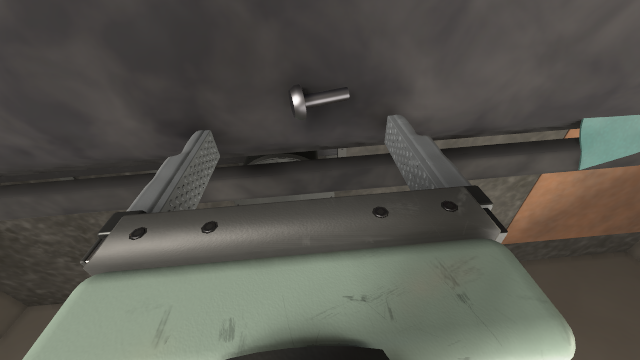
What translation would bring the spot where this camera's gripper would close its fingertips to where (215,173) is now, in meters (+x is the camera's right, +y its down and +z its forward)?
(-0.067, 0.024, 0.025)

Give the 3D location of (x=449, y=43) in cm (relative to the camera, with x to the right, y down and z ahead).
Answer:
(7.1, -7.5, 13.5)

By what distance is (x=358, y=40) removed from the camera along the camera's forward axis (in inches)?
5.16

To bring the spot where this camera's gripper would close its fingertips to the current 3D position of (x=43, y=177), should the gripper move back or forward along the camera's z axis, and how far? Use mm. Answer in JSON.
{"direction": "forward", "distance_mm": 944}

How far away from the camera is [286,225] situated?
2.79 inches

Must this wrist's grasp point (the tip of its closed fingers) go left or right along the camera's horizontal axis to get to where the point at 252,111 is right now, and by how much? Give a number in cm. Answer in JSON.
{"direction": "left", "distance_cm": 2.9}

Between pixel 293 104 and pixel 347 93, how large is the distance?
1.31 inches

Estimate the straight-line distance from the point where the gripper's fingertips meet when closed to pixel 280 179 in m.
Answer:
0.043

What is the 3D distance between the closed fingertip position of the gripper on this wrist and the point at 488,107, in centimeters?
12.6

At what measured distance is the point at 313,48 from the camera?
0.132 metres

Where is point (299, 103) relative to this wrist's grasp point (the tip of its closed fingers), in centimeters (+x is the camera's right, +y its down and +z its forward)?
(0.1, -1.3, -2.7)

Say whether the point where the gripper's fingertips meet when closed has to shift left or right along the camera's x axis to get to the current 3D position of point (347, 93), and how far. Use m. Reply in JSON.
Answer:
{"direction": "right", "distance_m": 0.028}

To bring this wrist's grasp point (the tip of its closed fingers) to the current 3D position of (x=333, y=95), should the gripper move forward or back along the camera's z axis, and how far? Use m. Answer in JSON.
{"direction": "back", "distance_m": 0.018}

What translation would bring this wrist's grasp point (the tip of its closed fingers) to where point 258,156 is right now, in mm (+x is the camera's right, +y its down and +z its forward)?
(-241, -68, 853)

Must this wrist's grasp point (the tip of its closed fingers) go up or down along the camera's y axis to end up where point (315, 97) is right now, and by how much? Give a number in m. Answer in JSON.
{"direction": "up", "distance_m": 0.019}

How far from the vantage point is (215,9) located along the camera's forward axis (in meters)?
0.119

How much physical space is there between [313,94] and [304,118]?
0.015 meters

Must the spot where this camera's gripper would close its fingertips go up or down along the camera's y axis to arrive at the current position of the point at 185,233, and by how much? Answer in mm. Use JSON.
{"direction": "down", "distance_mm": 44}

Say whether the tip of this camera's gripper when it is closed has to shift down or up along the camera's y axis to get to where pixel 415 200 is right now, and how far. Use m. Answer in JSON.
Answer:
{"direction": "down", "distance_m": 0.035}
